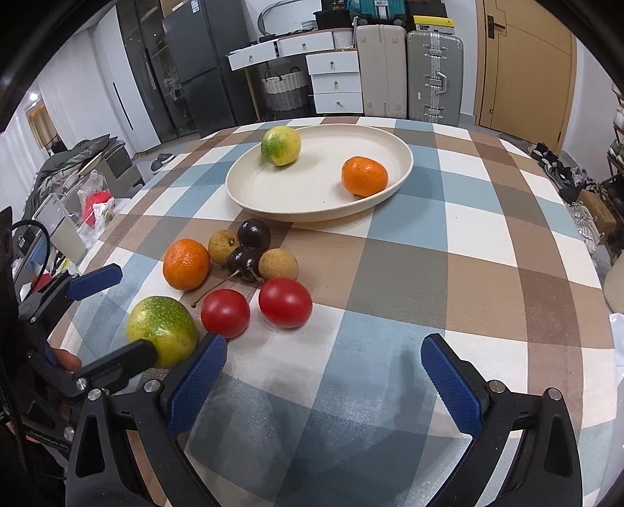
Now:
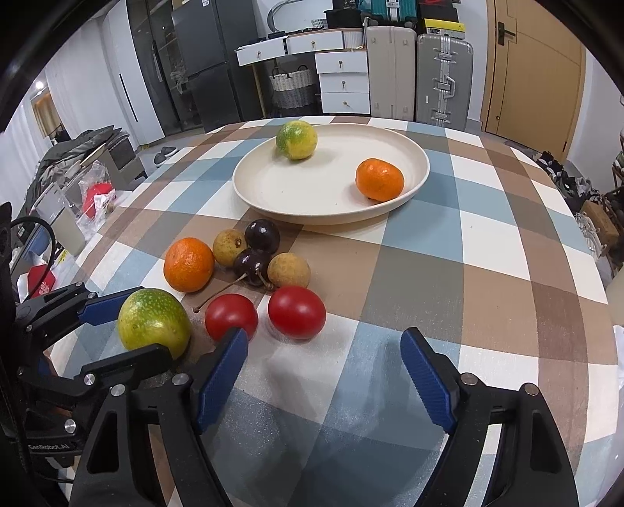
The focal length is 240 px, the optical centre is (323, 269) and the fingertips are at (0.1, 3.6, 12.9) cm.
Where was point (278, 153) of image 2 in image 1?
[263, 160]
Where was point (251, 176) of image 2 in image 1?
[243, 180]
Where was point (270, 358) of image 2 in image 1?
[262, 347]
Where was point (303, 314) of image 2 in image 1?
[291, 304]
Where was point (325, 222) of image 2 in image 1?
[313, 219]
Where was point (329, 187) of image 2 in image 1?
[317, 185]
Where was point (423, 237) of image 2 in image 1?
[408, 229]
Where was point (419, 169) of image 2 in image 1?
[403, 164]
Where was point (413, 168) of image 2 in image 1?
[398, 164]
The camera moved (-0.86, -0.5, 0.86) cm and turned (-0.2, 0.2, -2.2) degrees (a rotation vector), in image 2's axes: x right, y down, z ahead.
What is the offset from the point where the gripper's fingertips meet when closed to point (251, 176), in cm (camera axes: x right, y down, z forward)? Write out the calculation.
In image 1: (243, 180)
Lens distortion: small
Without the rotation = (243, 180) rotated by (0.2, -0.2, 2.2) degrees = (245, 176)
Disparity in x = 245 − 251 = -6 px, too small to triangulate
Depth ≈ 22.1 cm
Right of the camera ≈ -7.2 cm
Down from the camera ≈ -9.4 cm
From the fingertips = (right, down, depth) − fingertips = (-7.2, -9.4, 22.1) − (0.1, 3.6, 12.9) = (-7.3, -13.0, 9.2) cm
Between the fingers? no
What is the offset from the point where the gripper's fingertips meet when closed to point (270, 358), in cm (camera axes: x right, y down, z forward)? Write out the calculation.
In image 1: (262, 347)
Lens distortion: small
Without the rotation = (262, 347) rotated by (0.2, -0.2, 2.2) degrees = (258, 344)
Disparity in y = 344 − 358 = -14 px
Pixels from centre = 344 − 269 = 75 px
Depth = (focal length × move down − pixels from centre × move ahead) / disparity = (240 × (-0.5) − 75 × 0.86) / (-14) = (-120 − 64.5) / (-14) = -184.5 / (-14) = 13.2 cm
Right of the camera ≈ -3.1 cm
Down from the camera ≈ 5.2 cm
From the fingertips = (right, down, depth) − fingertips = (-3.1, 5.2, 13.2) − (0.1, 3.6, 12.9) = (-3.2, 1.6, 0.3) cm
Between the fingers? maybe
